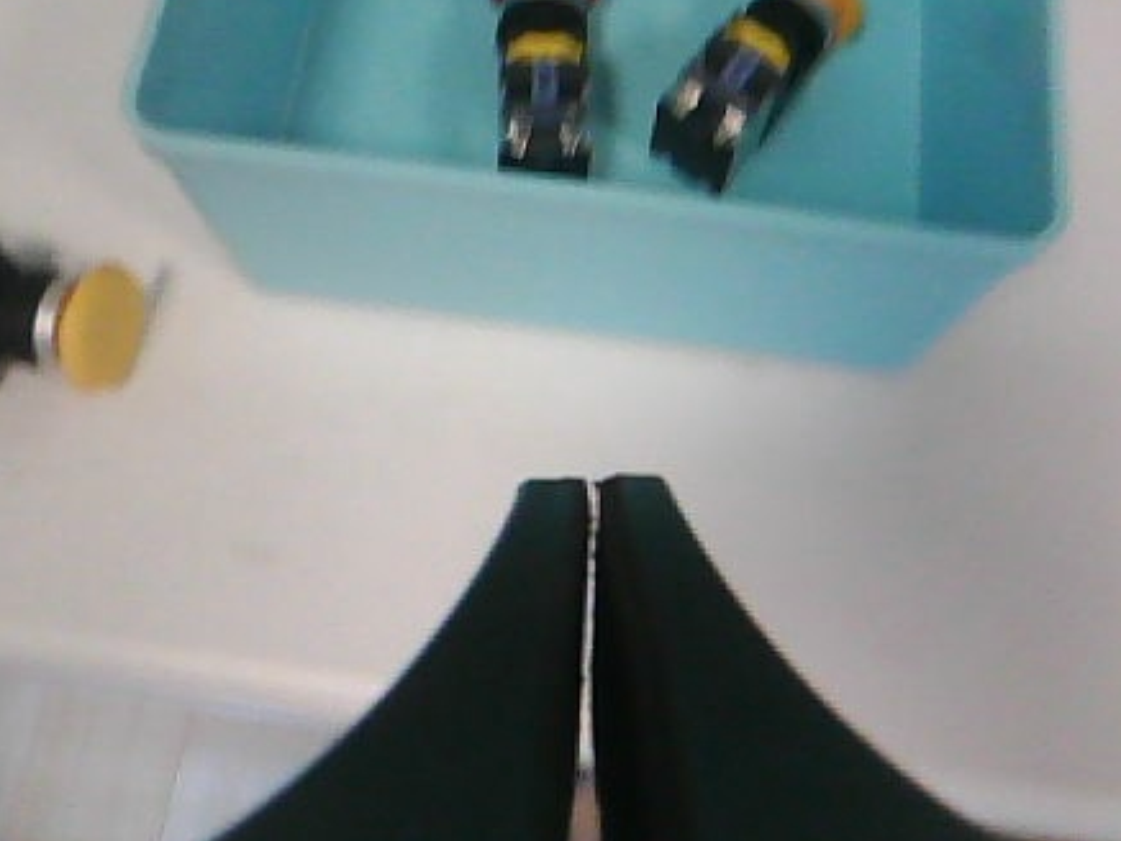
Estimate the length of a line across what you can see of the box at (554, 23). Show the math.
True span ≈ 24.2 cm
Edge pixels: (155, 23), (1050, 23)
Span in the image = 1050 − 155 = 895 px
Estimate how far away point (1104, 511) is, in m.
0.394
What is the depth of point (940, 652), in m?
0.373
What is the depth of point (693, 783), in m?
0.068
